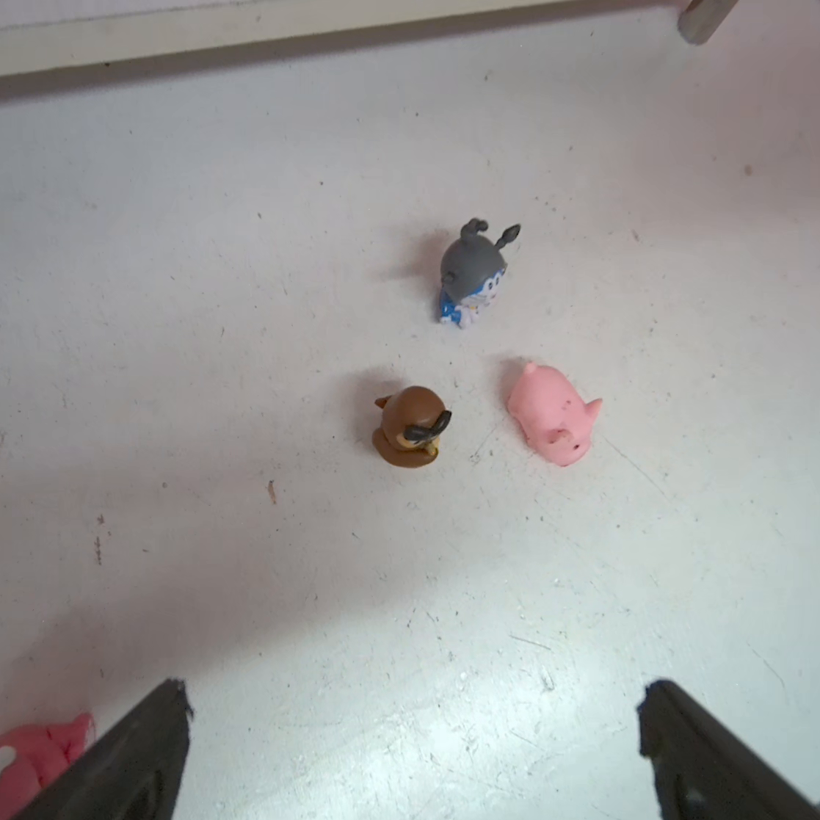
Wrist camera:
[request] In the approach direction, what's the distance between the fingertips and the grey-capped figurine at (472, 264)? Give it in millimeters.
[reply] Approx. 161 millimeters.
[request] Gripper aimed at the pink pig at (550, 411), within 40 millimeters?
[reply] No
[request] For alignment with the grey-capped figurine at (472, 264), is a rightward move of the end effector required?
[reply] Yes
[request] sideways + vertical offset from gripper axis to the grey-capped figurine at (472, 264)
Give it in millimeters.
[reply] Go 26 millimeters to the right and 51 millimeters up.
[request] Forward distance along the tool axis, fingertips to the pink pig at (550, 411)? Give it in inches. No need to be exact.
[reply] 6 inches from the fingertips.
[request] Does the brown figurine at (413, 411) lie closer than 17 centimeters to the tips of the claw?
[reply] Yes
